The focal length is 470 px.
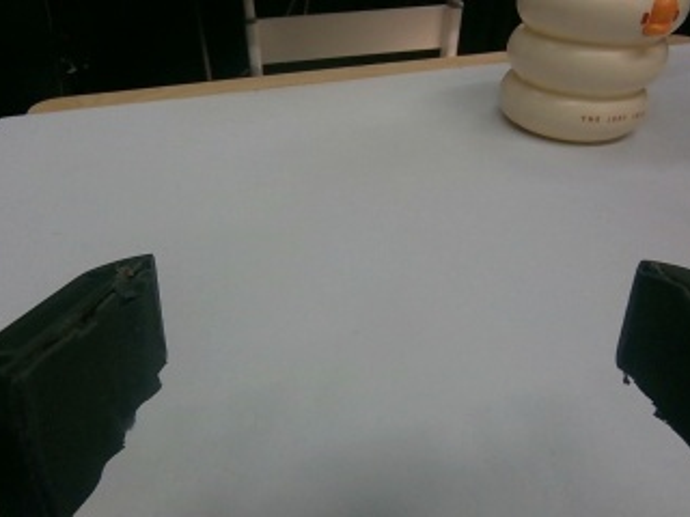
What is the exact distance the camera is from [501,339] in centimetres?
18.9

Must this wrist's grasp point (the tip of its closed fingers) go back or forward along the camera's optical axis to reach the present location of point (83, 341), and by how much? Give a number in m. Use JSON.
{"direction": "back", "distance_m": 0.047}

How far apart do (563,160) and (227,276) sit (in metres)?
0.229

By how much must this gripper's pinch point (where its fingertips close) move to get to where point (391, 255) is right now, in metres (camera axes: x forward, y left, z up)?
(0.117, -0.013, 0.009)

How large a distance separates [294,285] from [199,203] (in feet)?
0.298

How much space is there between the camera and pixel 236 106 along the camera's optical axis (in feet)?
1.246

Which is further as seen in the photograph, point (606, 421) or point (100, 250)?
point (100, 250)

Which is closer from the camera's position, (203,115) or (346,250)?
(346,250)

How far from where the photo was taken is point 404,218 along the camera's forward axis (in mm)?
254

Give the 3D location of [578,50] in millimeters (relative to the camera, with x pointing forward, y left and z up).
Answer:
(288, -145, 129)

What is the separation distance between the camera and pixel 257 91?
407 mm

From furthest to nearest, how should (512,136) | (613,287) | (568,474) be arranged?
(512,136) > (613,287) > (568,474)

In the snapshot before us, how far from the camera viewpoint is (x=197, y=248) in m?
0.235

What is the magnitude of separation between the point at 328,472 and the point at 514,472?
5.9cm

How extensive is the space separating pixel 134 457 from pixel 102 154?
0.233 meters

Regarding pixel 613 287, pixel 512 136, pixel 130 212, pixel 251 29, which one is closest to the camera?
pixel 613 287

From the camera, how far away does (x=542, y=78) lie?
0.307m

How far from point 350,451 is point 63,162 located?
0.273 m

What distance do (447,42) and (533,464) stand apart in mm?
1902

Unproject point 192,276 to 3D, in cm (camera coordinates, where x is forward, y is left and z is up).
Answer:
(21.9, 7.1, -0.9)

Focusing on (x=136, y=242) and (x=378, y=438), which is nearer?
(x=378, y=438)

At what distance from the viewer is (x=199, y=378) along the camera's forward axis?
17.5 cm

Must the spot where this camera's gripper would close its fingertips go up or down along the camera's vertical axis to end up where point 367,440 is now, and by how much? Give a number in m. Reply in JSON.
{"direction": "down", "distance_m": 0.053}

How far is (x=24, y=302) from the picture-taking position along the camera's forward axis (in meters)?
0.206

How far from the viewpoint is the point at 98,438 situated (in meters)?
0.070

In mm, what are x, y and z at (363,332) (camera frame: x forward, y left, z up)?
(192, -8, -31)

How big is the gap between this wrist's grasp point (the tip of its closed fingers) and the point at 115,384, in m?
0.062
